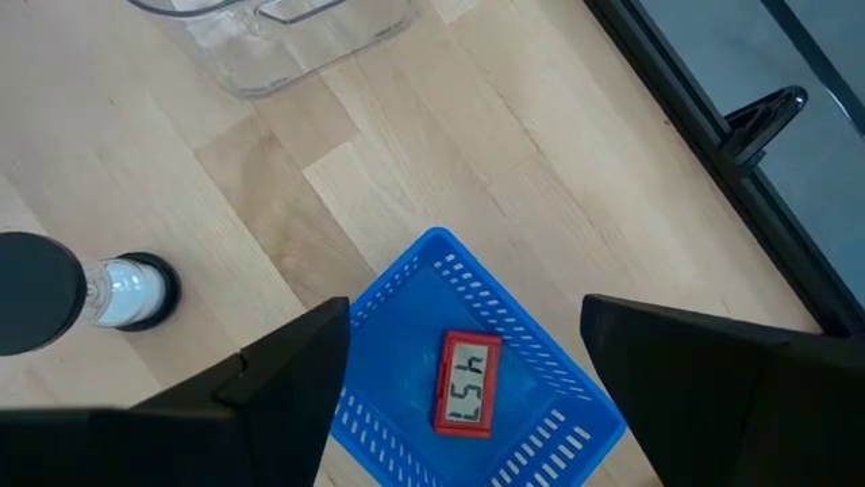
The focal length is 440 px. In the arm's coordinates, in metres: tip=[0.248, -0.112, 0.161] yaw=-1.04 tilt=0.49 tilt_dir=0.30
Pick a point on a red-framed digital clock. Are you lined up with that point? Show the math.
Red-framed digital clock: at (469, 353)
Going straight down, the gripper lands at: (413, 304)
Error right in the picture ≈ 0.034 m
Error up in the picture ≈ -0.029 m
Picture right, in the arm's axes = (cos(yaw), sin(yaw)) = (cos(-1.04), sin(-1.04)) = (0.506, -0.862)
Picture up, in the arm's axes = (-sin(yaw), cos(yaw)) = (0.862, 0.506)
Move = error right * picture right + error up * picture up = 0.034 * (0.506, -0.862) + (-0.029) * (0.862, 0.506) = (-0.008, -0.044) m
New position = tip + move = (0.248, -0.112) + (-0.008, -0.044) = (0.240, -0.156) m
Distance to move = sqrt((-0.008)^2 + (-0.044)^2) = 0.045 m
Lined up (within 0.02 m)? 0.045 >= 0.02, so no
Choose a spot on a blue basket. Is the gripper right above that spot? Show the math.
Blue basket: at (437, 295)
Going straight down, the gripper lands at: (413, 304)
Error right in the picture ≈ 0.015 m
Error up in the picture ≈ 0.006 m
Picture right, in the arm's axes = (cos(yaw), sin(yaw)) = (cos(-1.04), sin(-1.04)) = (0.506, -0.862)
Picture up, in the arm's axes = (-sin(yaw), cos(yaw)) = (0.862, 0.506)
Move = error right * picture right + error up * picture up = 0.015 * (0.506, -0.862) + 0.006 * (0.862, 0.506) = (0.013, -0.010) m
New position = tip + move = (0.248, -0.112) + (0.013, -0.010) = (0.261, -0.122) m
Distance to move = sqrt(0.013^2 + (-0.010)^2) = 0.016 m
Lined up (within 0.02 m)? 0.016 < 0.02, so yes
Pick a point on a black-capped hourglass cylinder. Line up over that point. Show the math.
Black-capped hourglass cylinder: at (64, 290)
Going straight down, the gripper lands at: (413, 304)
Error right in the picture ≈ -0.143 m
Error up in the picture ≈ 0.007 m
Picture right, in the arm's axes = (cos(yaw), sin(yaw)) = (cos(-1.04), sin(-1.04)) = (0.506, -0.862)
Picture up, in the arm's axes = (-sin(yaw), cos(yaw)) = (0.862, 0.506)
Move = error right * picture right + error up * picture up = -0.143 * (0.506, -0.862) + 0.007 * (0.862, 0.506) = (-0.066, 0.127) m
New position = tip + move = (0.248, -0.112) + (-0.066, 0.127) = (0.182, 0.015) m
Distance to move = sqrt((-0.066)^2 + 0.127^2) = 0.143 m
Lined up already (within 0.02 m)? 0.143 >= 0.02, so no
